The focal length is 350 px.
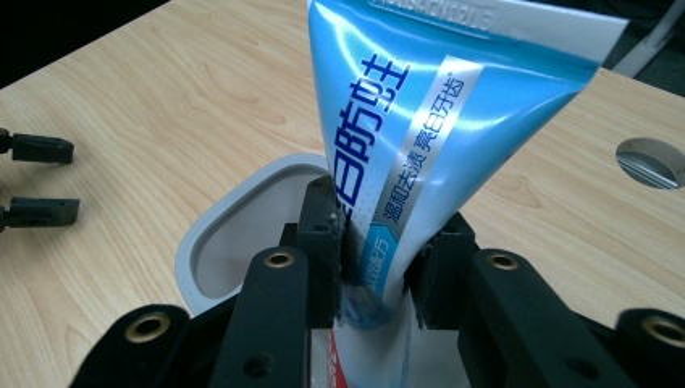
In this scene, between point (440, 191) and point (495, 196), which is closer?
point (440, 191)

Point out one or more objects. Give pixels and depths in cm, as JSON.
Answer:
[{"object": "tube", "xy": [420, 138], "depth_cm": 7.1}]

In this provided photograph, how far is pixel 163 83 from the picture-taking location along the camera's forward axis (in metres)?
0.365

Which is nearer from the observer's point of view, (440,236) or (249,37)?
(440,236)

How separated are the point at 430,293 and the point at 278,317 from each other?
0.038m

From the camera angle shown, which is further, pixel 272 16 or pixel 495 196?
pixel 272 16

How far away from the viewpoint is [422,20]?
0.242 feet

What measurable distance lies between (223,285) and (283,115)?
8.55 inches

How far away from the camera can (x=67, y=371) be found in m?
0.220

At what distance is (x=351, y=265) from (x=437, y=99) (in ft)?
0.148

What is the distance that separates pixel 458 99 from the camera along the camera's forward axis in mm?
68

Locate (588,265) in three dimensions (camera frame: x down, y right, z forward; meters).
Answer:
(0.047, 0.160, 0.225)

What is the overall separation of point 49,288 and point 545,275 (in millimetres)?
344

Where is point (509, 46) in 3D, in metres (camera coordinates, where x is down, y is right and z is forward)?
(-0.028, 0.032, 0.067)

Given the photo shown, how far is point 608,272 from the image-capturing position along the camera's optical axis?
222 millimetres

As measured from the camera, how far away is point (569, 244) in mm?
234

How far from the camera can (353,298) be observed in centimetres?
9.2

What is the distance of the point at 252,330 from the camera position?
0.178ft
